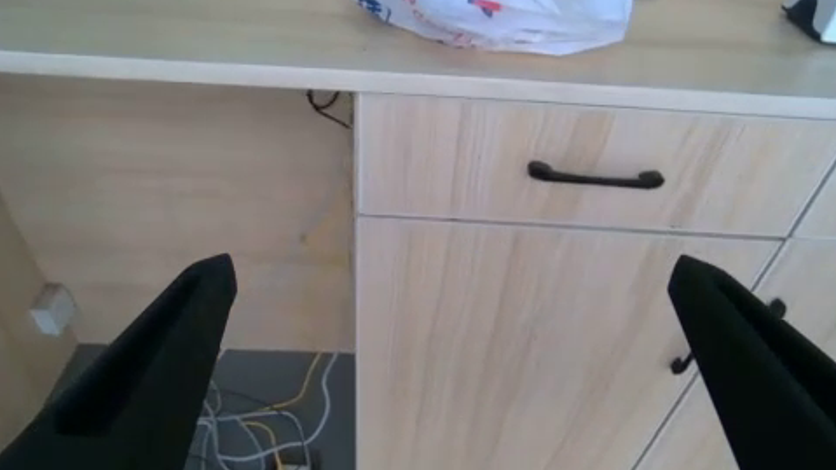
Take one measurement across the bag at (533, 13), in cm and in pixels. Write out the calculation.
True size ≈ 22.7 cm
Edges: (372, 13), (630, 13)
Size in pixels = 630 - 372 = 258 px
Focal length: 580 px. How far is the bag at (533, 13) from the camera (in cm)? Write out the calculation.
Depth = focal length · true size / size in pixels = 580 · 22.7 / 258 = 51.0 cm
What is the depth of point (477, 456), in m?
0.887
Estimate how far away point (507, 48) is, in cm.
50.9
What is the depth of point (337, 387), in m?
1.335
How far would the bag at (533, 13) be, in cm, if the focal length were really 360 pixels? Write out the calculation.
Depth = focal length · true size / size in pixels = 360 · 22.7 / 258 = 31.7 cm
